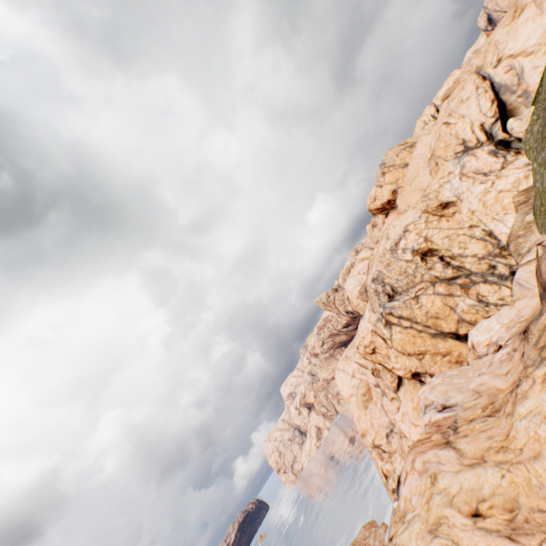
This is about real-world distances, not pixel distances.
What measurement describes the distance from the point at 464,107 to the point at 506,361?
28100 mm

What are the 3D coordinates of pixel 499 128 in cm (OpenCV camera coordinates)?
(2332, -1489, 2811)

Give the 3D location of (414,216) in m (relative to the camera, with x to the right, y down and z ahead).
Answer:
(16.76, -6.73, 32.41)

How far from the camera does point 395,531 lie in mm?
12461

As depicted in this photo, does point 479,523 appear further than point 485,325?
No

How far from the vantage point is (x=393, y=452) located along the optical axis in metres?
50.0

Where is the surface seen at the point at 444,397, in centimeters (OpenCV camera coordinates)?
(1100, 799, 1756)

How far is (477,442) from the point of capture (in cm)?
1223

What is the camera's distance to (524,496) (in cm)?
929

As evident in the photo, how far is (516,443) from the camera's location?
35.9 ft

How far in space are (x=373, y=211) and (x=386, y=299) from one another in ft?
90.5

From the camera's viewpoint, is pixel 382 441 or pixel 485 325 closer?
pixel 485 325

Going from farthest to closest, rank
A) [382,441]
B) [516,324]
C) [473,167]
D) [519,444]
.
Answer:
[382,441] > [473,167] > [516,324] > [519,444]

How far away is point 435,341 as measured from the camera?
1191 inches

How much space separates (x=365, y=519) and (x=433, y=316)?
48.6m

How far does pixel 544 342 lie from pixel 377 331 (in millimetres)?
24079

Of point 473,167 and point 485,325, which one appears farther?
point 473,167

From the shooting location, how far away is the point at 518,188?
26016 millimetres

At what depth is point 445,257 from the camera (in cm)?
2911

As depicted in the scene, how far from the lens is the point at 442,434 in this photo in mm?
14086

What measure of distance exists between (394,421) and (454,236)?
3770 centimetres

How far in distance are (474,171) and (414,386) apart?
1071 inches

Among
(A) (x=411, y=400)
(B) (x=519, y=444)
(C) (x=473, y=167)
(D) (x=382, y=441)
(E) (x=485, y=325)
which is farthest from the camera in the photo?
(D) (x=382, y=441)
